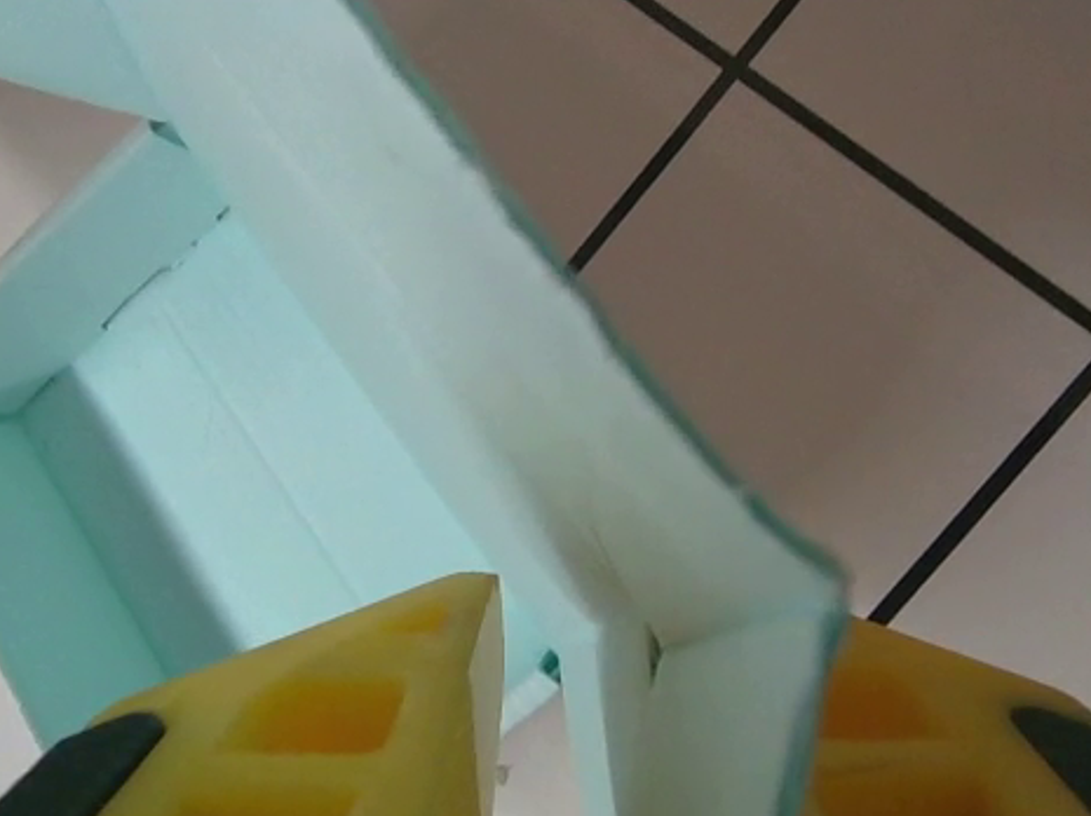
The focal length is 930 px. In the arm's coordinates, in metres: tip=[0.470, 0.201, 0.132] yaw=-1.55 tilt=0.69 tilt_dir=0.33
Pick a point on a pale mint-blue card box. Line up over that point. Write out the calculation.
Pale mint-blue card box: at (287, 381)
Where the gripper would land: (705, 525)
Error right in the picture ~ -0.105 m
Error up in the picture ~ 0.035 m
Picture right, in the arm's axes = (cos(yaw), sin(yaw)) = (cos(-1.55), sin(-1.55)) = (0.021, -1.000)
Picture up, in the arm's axes = (-sin(yaw), cos(yaw)) = (1.000, 0.021)
Move = error right * picture right + error up * picture up = -0.105 * (0.021, -1.000) + 0.035 * (1.000, 0.021) = (0.033, 0.106) m
Goal = tip + move = (0.470, 0.201) + (0.033, 0.106) = (0.503, 0.307) m
Length of the move = sqrt(0.033**2 + 0.106**2) = 0.111 m
Already lined up (within 0.02 m)? 0.111 >= 0.02, so no
